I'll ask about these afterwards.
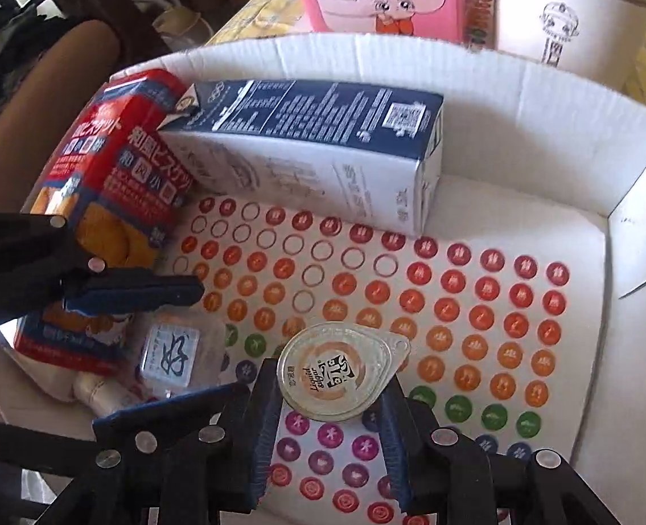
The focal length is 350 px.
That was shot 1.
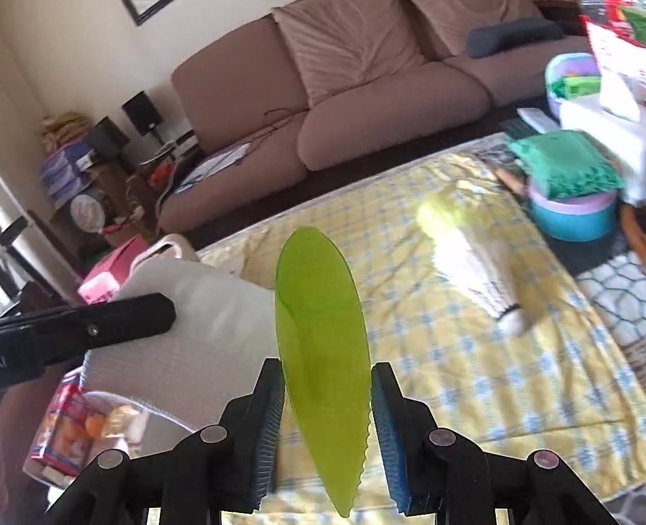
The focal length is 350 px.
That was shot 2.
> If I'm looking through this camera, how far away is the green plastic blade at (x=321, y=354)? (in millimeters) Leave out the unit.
119
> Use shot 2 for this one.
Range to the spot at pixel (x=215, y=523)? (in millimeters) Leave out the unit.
54
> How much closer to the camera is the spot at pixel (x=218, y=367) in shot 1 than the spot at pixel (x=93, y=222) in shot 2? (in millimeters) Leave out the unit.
1488
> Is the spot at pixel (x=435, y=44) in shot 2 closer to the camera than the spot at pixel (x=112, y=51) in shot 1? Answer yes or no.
no
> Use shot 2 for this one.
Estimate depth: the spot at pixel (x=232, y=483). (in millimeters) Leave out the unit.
66
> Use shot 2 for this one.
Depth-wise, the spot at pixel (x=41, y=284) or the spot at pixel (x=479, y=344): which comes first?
spot at pixel (x=479, y=344)
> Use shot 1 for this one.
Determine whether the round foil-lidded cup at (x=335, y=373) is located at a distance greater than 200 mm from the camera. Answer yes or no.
no
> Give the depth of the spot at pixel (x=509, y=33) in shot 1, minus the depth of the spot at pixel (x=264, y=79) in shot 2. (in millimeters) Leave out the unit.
-1303
